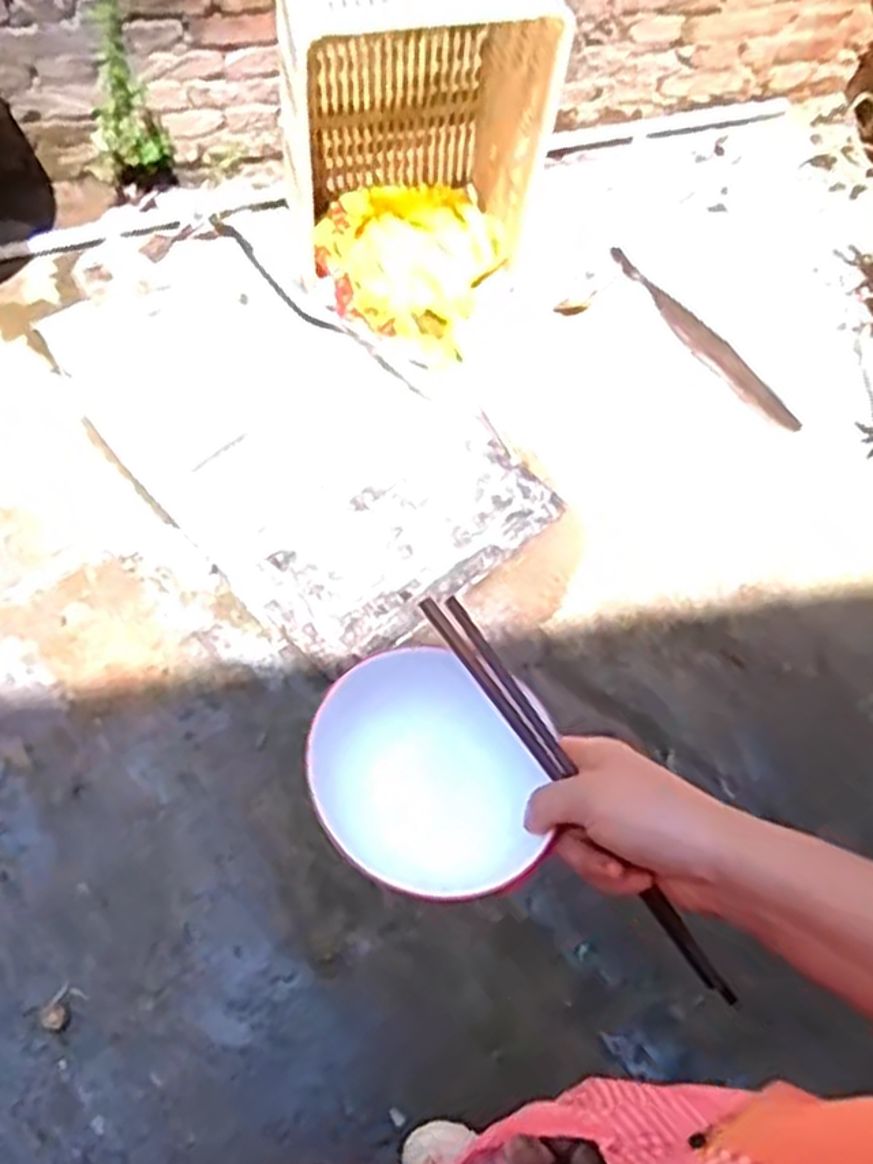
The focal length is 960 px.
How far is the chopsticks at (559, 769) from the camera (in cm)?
50.7
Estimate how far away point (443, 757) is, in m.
0.494
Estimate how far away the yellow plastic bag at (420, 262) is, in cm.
184.8
